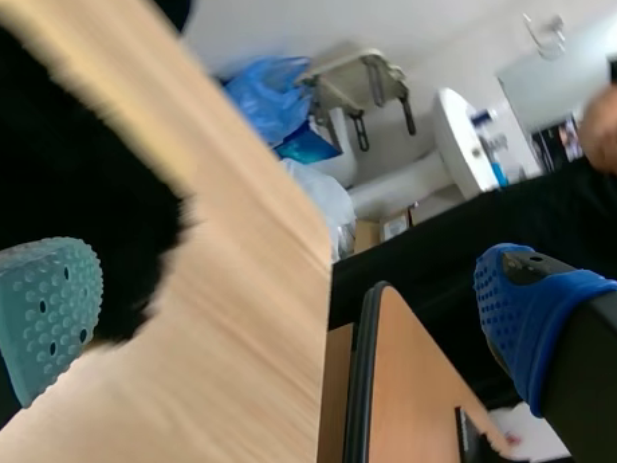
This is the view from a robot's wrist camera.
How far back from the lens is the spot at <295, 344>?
approximately 43.6cm
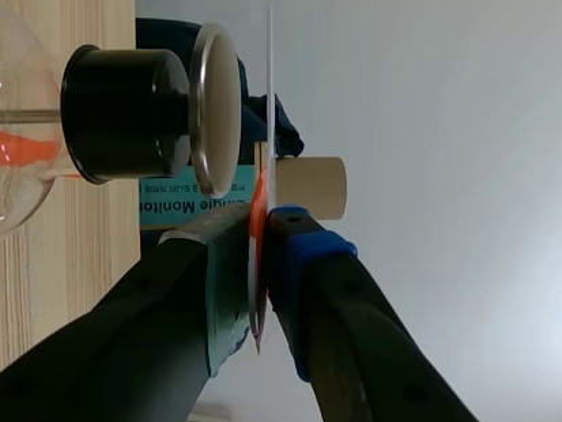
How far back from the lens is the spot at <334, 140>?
approximately 111.7cm
